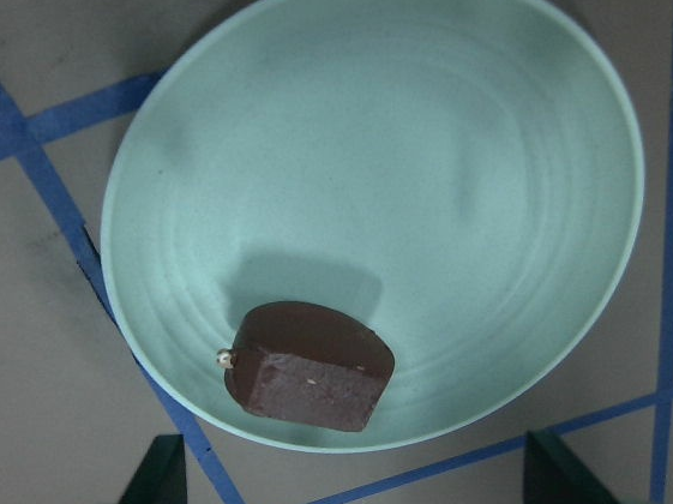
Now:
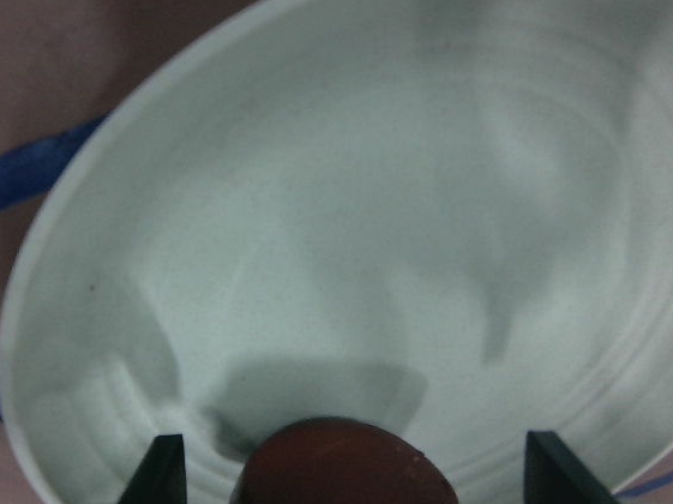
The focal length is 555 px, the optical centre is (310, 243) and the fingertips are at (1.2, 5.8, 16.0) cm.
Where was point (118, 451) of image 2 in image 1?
[161, 302]
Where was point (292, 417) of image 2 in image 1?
[281, 298]
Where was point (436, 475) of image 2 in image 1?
[380, 342]
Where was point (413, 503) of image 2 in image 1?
[360, 349]
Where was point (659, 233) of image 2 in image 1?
[547, 182]
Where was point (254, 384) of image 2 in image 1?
[257, 268]
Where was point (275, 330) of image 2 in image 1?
[274, 225]
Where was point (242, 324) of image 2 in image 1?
[252, 218]
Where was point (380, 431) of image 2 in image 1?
[345, 316]
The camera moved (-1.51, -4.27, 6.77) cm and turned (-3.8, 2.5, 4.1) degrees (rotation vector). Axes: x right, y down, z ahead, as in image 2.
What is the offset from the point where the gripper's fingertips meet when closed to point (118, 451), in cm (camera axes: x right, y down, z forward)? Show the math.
Same point in image 1: (161, 302)
Lens distortion: small
With the camera's turn undone = (161, 302) rotated by (3.8, -2.5, -4.1) degrees = (139, 277)
Shift in y = 277 - 451 = -174 px
Pixels from centre = 277 - 243 = 34 px
Depth = (focal length × move down - pixels from centre × move ahead) / shift = (555 × (-4.27) - 34 × 6.77) / (-174) = (-2369.85 - 230.18) / (-174) = -2600.03 / (-174) = 14.9 cm
Right of the camera = (x - centre x) × depth / focal length = (118 - 310) × 14.9 / 555 = -5.2 cm
Down from the camera = (y - centre y) × depth / focal length = (451 - 243) × 14.9 / 555 = 5.6 cm
Offset = (right, down, depth) - fingertips = (-5.2, 5.6, 14.9) - (1.2, 5.8, 16.0) = (-6.4, -0.2, -1.1) cm
Would closing now pinch that exact spot? no
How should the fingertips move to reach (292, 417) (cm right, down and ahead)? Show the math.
Same point in image 1: (281, 298)
Lens distortion: small
With the camera's turn undone = (281, 298) rotated by (3.8, -2.5, -4.1) degrees = (260, 264)
Shift in y = 264 - 417 = -153 px
Pixels from centre = 264 - 243 = 21 px
Depth = (focal length × move down - pixels from centre × move ahead) / shift = (555 × (-4.27) - 21 × 6.77) / (-153) = (-2369.85 - 142.17) / (-153) = -2512.02 / (-153) = 16.4 cm
Right of the camera = (x - centre x) × depth / focal length = (292 - 310) × 16.4 / 555 = -0.5 cm
Down from the camera = (y - centre y) × depth / focal length = (417 - 243) × 16.4 / 555 = 5.1 cm
Offset = (right, down, depth) - fingertips = (-0.5, 5.1, 16.4) - (1.2, 5.8, 16.0) = (-1.7, -0.7, 0.4) cm
Would closing now pinch that exact spot? yes
